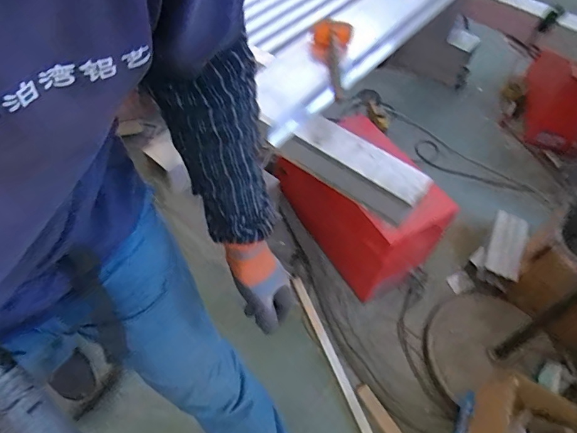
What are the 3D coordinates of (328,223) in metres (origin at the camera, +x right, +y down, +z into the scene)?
(0.136, 0.022, 1.412)

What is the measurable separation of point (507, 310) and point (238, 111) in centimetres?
116.4

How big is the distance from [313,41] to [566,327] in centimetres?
107.8

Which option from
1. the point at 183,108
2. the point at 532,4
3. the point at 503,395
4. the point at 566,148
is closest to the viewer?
the point at 183,108

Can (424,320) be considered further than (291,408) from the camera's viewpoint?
Yes

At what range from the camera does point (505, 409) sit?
40.81 inches

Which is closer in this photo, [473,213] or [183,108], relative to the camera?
[183,108]

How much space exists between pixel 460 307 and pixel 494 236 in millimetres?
257

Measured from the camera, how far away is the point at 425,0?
4.659 ft

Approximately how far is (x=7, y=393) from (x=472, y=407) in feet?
3.61

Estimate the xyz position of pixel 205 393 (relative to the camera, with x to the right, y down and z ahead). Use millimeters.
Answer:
(-136, 290, 689)

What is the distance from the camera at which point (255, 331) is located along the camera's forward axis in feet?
3.89

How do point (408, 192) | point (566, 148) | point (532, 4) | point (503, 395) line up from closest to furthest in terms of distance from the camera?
point (408, 192) → point (503, 395) → point (532, 4) → point (566, 148)

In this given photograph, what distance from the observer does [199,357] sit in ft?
2.20

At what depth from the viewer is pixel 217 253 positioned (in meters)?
1.20

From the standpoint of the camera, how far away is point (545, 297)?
1246 millimetres

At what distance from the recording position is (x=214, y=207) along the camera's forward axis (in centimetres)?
51.1

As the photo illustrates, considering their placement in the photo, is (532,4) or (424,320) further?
(532,4)

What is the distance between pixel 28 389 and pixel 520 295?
52.34 inches

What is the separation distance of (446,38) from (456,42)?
6.1cm

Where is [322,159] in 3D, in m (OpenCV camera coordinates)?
(0.080, -0.135, 0.986)

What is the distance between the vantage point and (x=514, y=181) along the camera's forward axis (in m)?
1.69

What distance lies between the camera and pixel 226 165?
18.77 inches
